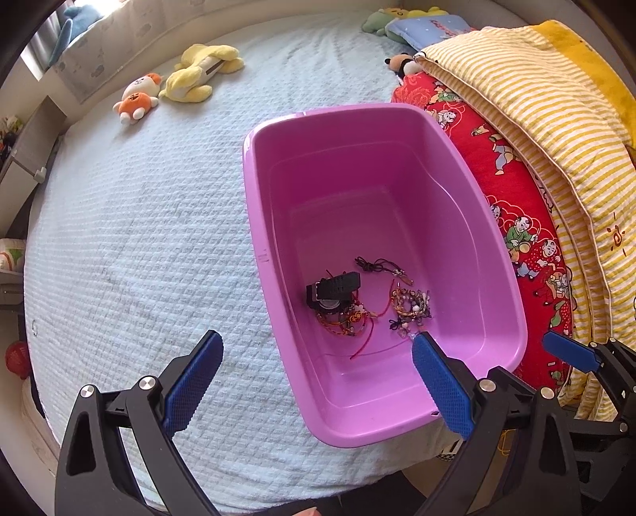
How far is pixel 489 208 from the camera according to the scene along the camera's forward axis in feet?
0.747

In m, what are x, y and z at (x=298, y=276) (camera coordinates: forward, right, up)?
(0.381, -0.031, -0.017)

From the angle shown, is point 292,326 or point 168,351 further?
point 168,351

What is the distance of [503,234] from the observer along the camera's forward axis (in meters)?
0.247

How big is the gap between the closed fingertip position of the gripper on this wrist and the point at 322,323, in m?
0.251

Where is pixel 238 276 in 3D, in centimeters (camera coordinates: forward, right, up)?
(39.4, -13.4, -1.7)

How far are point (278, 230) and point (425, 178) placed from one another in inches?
8.82

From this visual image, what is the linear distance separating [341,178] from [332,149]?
0.243ft

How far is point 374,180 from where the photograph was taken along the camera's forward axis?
1.346ft

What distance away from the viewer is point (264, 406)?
1.127 ft

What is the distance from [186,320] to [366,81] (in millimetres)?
714

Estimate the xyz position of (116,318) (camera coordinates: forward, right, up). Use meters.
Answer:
(0.370, -0.421, -0.111)

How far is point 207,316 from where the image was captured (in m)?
0.376

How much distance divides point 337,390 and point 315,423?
0.133 meters

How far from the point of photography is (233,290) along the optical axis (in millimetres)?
388

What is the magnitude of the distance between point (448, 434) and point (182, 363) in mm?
464

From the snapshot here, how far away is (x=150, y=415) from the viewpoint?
0.051 meters

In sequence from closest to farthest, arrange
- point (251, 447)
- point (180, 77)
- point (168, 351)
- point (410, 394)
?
point (410, 394)
point (251, 447)
point (168, 351)
point (180, 77)

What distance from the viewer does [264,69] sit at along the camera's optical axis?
534 millimetres

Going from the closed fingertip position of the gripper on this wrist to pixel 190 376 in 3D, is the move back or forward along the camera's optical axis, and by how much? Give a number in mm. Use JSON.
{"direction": "back", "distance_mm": 51}

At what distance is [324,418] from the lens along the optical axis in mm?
183

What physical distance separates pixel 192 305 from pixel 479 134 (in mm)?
530

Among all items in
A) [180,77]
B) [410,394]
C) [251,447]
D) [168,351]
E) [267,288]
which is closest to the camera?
[267,288]

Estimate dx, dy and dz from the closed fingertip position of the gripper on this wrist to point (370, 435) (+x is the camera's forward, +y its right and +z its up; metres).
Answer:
(0.040, 0.045, -0.112)

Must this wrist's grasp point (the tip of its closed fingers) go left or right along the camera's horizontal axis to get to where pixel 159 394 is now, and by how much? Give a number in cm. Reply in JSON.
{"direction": "left", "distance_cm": 5.6}

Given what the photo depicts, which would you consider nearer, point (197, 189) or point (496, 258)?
point (496, 258)

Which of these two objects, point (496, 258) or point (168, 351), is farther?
point (168, 351)
